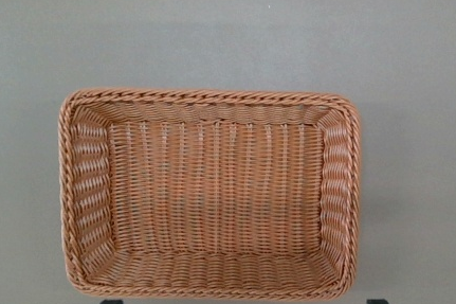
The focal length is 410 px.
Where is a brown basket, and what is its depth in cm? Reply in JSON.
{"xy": [201, 192], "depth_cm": 52.6}
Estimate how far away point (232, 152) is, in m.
0.52
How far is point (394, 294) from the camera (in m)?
0.55
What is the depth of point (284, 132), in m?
0.52
